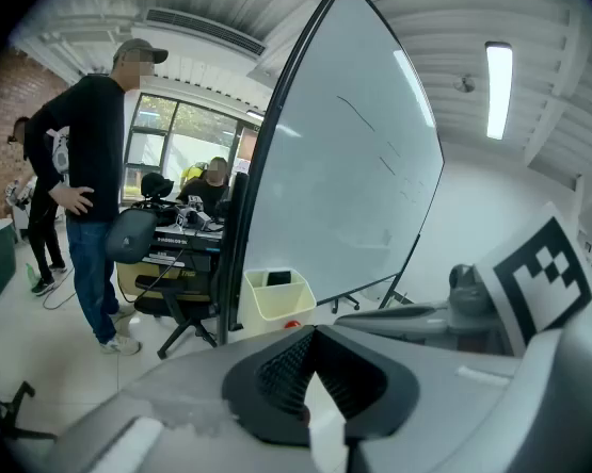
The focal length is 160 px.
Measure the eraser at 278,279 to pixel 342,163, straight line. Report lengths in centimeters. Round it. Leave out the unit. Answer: 28
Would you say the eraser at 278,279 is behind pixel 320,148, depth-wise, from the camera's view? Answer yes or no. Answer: yes
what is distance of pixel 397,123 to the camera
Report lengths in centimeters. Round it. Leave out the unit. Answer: 36
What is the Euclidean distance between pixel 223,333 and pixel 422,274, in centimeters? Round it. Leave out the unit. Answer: 259
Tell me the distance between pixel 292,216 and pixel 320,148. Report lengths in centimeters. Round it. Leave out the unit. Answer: 14
